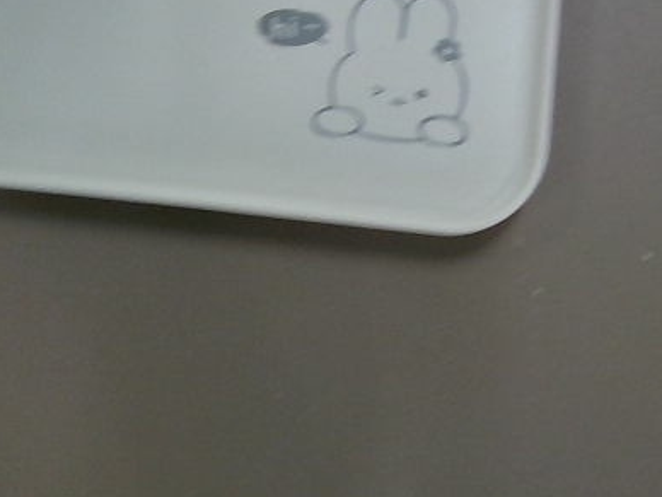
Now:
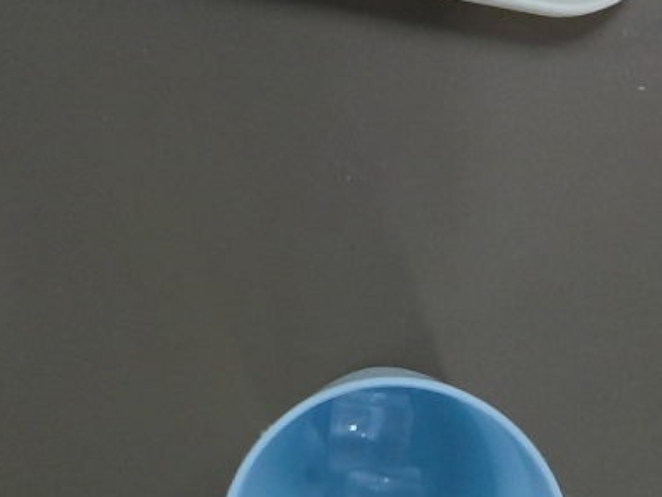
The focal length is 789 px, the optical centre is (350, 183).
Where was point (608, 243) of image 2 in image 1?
[523, 440]
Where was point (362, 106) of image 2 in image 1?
[289, 327]
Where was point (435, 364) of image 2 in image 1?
out of view
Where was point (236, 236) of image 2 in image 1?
[181, 457]
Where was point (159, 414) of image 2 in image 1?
out of view
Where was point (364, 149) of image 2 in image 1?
[293, 367]
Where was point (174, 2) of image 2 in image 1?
[122, 246]
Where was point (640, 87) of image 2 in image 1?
[539, 291]
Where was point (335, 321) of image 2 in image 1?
out of view
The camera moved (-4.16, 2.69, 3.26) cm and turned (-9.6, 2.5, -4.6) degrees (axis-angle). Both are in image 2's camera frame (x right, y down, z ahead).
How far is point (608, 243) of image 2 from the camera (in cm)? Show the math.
Match in image 1: (523, 440)
Lens distortion: small
With the camera's turn undone = (523, 440) rotated by (9.6, -2.5, 4.6) degrees = (466, 310)
Disparity in x = 466 − 608 = -142 px
Pixels from centre = 466 − 350 = 116 px
Depth = (focal length × move right − pixels from centre × move ahead) / disparity = (789 × (-4.16) − 116 × 3.26) / (-142) = (-3282.24 − 378.16) / (-142) = -3660.4 / (-142) = 25.8 cm
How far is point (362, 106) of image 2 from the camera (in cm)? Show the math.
Match in image 1: (289, 327)
Lens distortion: small
With the camera's turn undone = (289, 327) rotated by (9.6, -2.5, 4.6) degrees = (249, 187)
Disparity in x = 249 − 362 = -113 px
Pixels from centre = 249 − 350 = -101 px
Depth = (focal length × move right − pixels from centre × move ahead) / disparity = (789 × (-4.16) − (-101) × 3.26) / (-113) = (-3282.24 − (-329.26)) / (-113) = -2952.98 / (-113) = 26.1 cm
